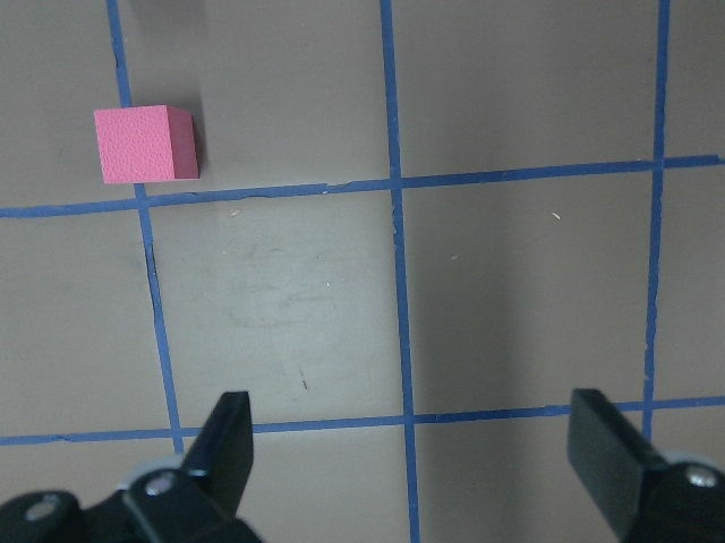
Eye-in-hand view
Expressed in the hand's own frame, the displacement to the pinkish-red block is 20.3 centimetres left, 8.4 centimetres up and 29.1 centimetres forward.
